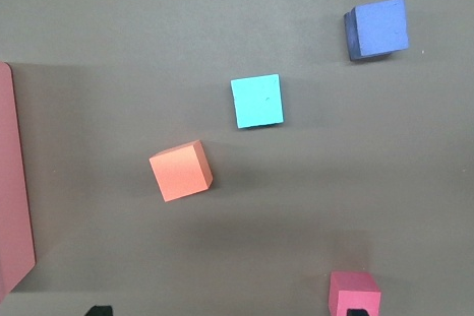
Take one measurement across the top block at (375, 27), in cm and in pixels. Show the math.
True span ≈ 6.0 cm
Opposite edges: (371, 3), (381, 54)
Span in pixels = sqrt((381 - 371)^2 + (54 - 3)^2) = 52 px
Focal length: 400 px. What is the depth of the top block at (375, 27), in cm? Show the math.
Depth = focal length * true span / span in pixels = 400 * 6.0 / 52 = 46.2 cm
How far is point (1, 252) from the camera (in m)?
0.504
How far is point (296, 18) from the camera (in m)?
0.522
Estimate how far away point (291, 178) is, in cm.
56.5
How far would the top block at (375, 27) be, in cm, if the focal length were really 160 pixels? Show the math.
Depth = focal length * true span / span in pixels = 160 * 6.0 / 52 = 18.5 cm
